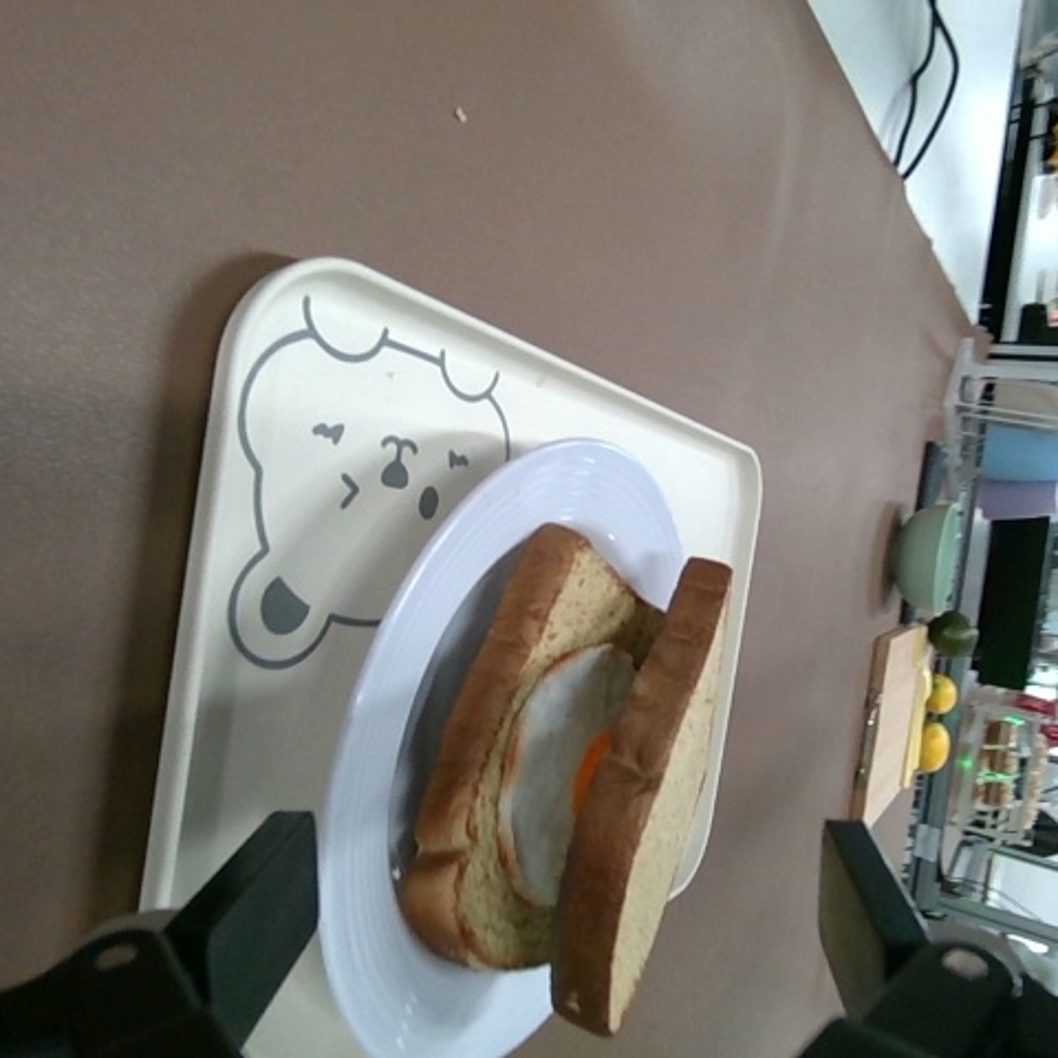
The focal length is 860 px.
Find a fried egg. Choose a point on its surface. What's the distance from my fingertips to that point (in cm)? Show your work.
Where the fingertips would meet: pixel (570, 861), depth ≈ 16.4 cm
Fried egg: pixel (565, 739), depth ≈ 29.3 cm
Ahead = object depth - fingertip depth = 29.3 - 16.4 = 12.9 cm
Right of the fingertips ≈ -1.0 cm
Down from the fingertips ≈ 0.7 cm
Distance = sqrt(ahead^2 + right^2 + down^2) = sqrt(12.9^2 + (-1.0)^2 + 0.7^2) = 13.0 cm
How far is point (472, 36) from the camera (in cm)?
27.5
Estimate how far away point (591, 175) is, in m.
0.345
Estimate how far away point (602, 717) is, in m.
0.309
